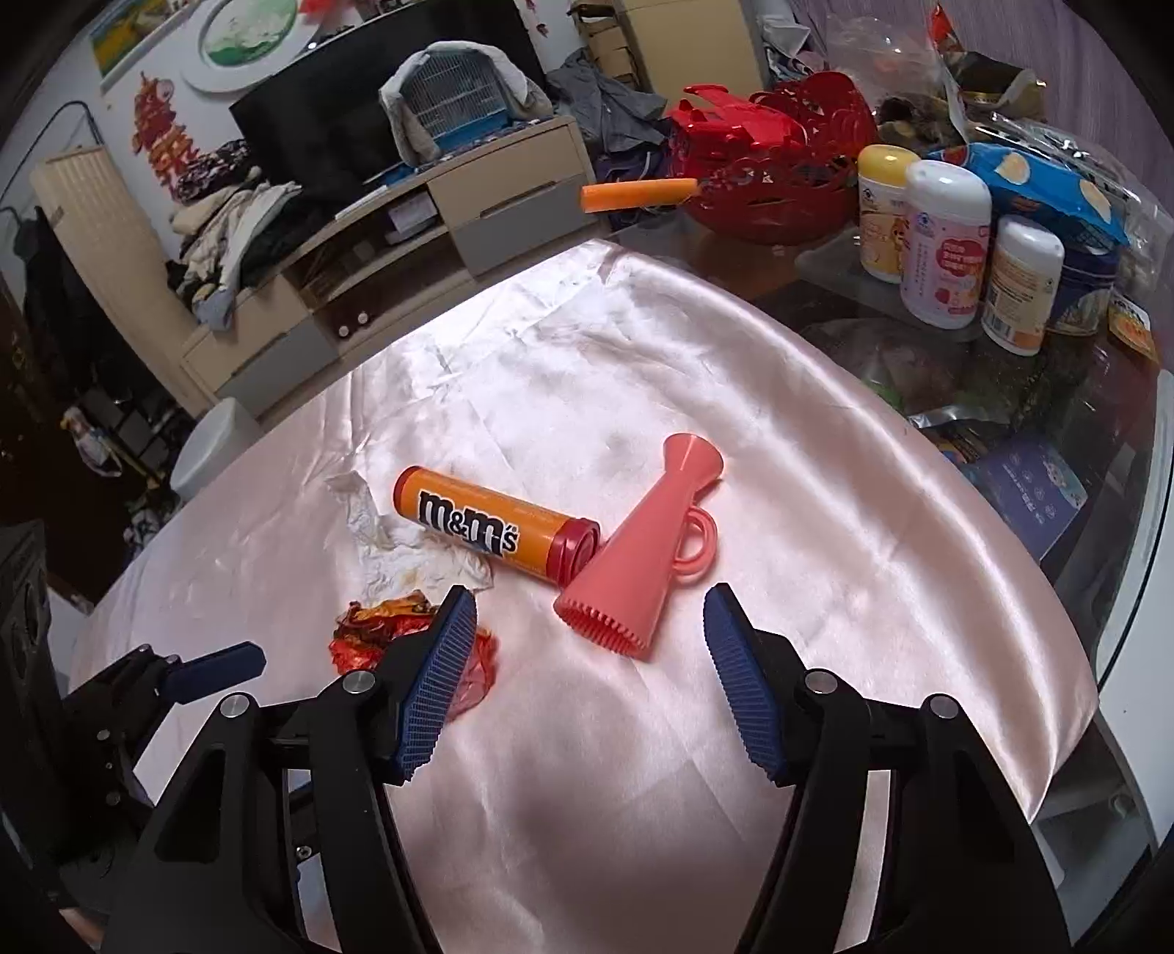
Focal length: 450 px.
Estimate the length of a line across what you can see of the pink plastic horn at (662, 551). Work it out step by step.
True span ≈ 3.4 cm
Endpoints: (622, 523), (696, 574)
Span in pixels = √((696 - 622)² + (574 - 523)²) = 90 px
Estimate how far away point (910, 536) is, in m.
0.141
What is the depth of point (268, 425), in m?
1.283
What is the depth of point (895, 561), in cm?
14.3
